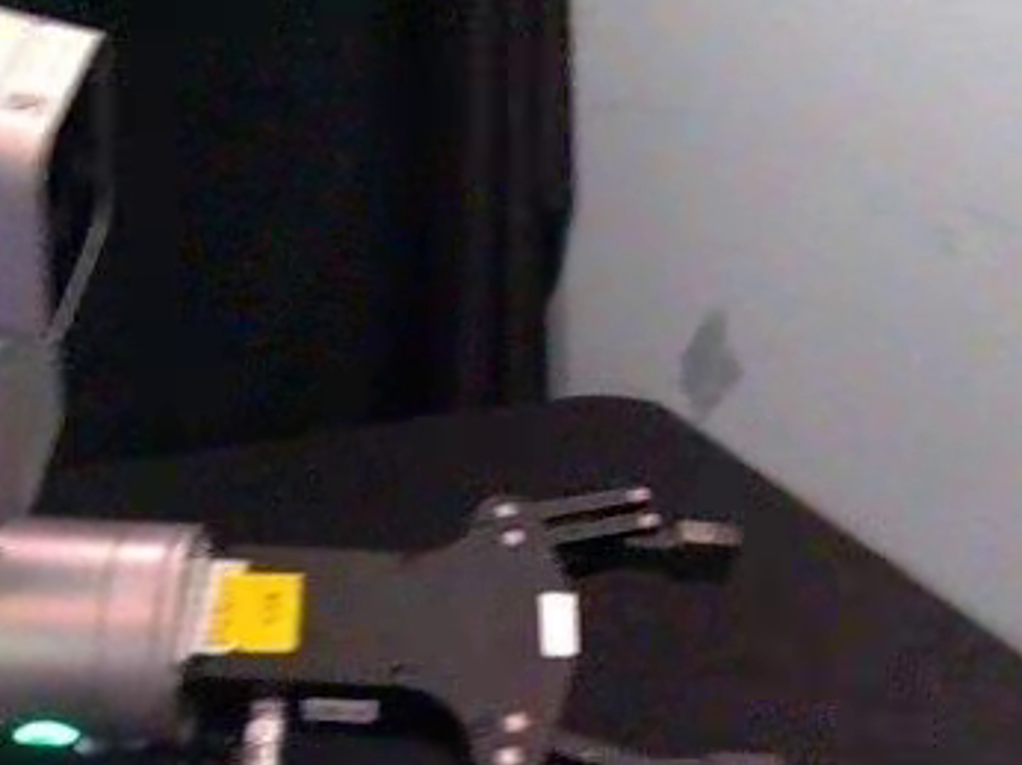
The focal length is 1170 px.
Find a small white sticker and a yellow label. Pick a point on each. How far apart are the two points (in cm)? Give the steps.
Small white sticker: at (559, 609), depth: about 30.5 cm
Yellow label: at (255, 609), depth: about 29.4 cm
Offset across the image: about 7.7 cm
Depth offset = 30.5 - 29.4 = 1.1 cm
Distance = sqrt(offset across the image^2 + depth offset^2) = sqrt(7.7^2 + 1.1^2) = 7.8 cm
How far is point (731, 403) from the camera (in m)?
0.737
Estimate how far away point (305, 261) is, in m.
0.876
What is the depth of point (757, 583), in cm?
59.4
